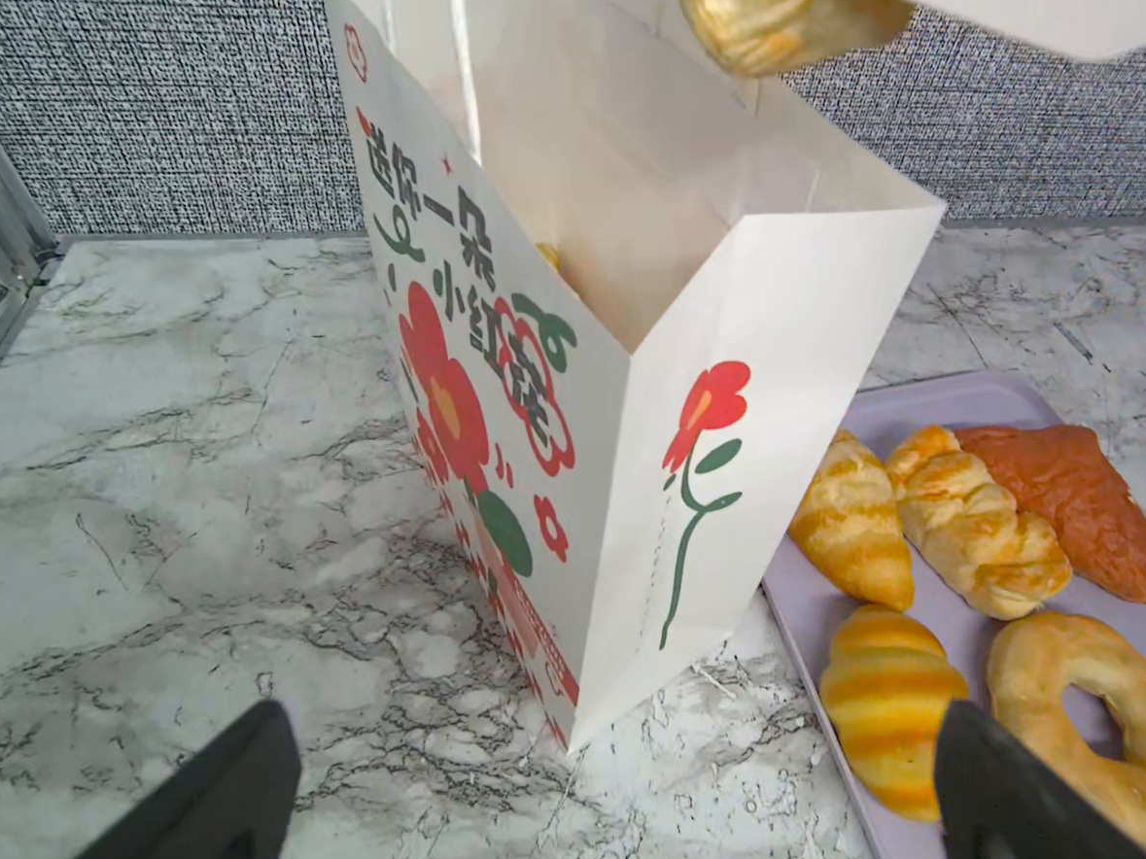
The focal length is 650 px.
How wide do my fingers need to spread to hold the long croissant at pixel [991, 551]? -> It measures about 5.9 cm.
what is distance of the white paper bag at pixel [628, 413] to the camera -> 16.1 cm or so.
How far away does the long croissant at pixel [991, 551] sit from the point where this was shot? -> Close to 36.8 cm.
